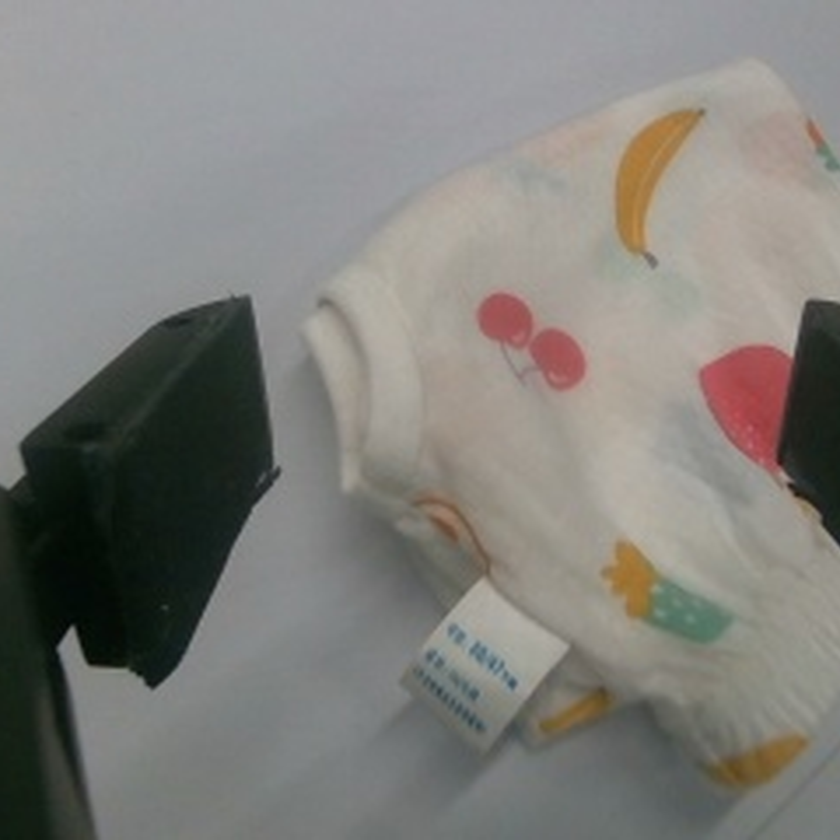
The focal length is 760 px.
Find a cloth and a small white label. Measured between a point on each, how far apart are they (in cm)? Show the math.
Cloth: pixel (607, 421), depth ≈ 17.5 cm
Small white label: pixel (484, 663), depth ≈ 13.5 cm
Offset in the image plane ≈ 5.2 cm
Depth offset = 17.5 − 13.5 = 4.0 cm
Straight-line distance = √(offset in the image plane² + depth offset²) = √(5.2² + 4.0²) = 6.6 cm
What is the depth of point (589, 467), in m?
0.164
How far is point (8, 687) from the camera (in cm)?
5.3
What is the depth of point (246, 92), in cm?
21.6
